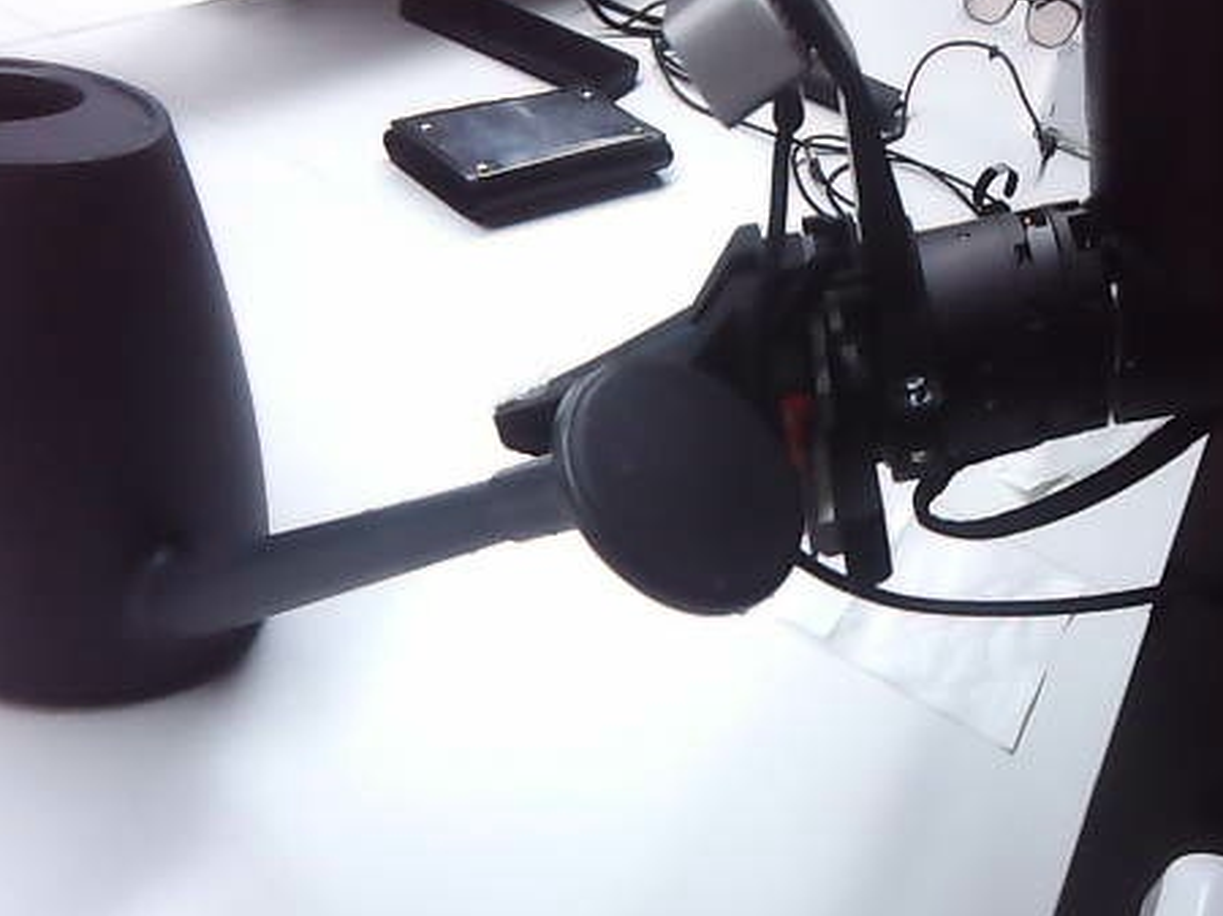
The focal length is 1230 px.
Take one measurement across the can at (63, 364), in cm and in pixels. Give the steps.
True span ≈ 19.3 cm
Opposite edges: (63, 69), (63, 705)
Span in the image = 705 - 69 = 636 px
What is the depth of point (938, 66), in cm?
114.6
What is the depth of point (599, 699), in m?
0.47
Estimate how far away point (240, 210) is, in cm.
64.6
